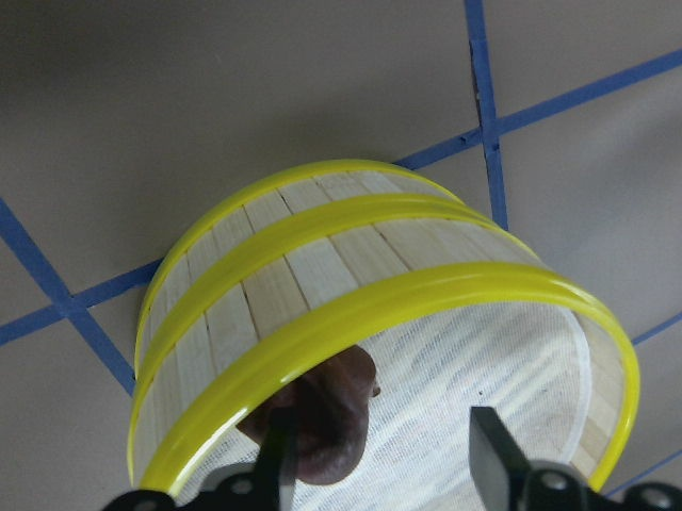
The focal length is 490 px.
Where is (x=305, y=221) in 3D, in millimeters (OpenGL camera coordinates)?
(-16, 13, -195)

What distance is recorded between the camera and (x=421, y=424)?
0.783 feet

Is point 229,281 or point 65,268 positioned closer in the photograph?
point 229,281

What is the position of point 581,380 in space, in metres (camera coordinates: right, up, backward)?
(0.118, -0.063, -0.247)

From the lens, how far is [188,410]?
5.98 inches

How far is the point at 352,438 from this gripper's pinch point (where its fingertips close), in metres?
0.014

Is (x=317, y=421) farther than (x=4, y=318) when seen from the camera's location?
No

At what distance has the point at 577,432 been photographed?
0.849ft

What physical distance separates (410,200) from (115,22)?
138mm

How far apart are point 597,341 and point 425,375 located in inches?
3.01

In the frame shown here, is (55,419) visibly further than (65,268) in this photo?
Yes

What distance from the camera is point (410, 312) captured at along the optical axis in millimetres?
150

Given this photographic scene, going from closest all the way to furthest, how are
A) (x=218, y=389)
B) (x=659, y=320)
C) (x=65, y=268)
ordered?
(x=218, y=389) → (x=65, y=268) → (x=659, y=320)

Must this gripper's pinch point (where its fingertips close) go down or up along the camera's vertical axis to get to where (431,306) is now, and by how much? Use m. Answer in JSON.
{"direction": "up", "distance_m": 0.043}

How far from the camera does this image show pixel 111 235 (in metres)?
0.233

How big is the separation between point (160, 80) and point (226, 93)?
0.028 meters

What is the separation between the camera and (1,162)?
8.01 inches

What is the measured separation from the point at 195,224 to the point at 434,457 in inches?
6.68

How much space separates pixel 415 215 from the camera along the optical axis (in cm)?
19.4

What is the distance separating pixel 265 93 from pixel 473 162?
125 mm

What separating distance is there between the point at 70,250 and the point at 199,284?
8.1 cm

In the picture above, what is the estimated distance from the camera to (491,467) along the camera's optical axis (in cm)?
12.7

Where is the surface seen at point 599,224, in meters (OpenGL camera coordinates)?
(0.176, 0.021, -0.341)

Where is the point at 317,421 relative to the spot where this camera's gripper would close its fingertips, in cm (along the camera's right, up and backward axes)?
(-2.1, 0.2, -0.6)

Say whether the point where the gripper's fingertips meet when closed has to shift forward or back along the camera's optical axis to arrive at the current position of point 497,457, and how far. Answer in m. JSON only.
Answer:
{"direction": "back", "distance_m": 0.038}

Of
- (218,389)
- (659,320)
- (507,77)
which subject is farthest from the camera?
(659,320)

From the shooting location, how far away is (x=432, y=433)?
24.5 cm
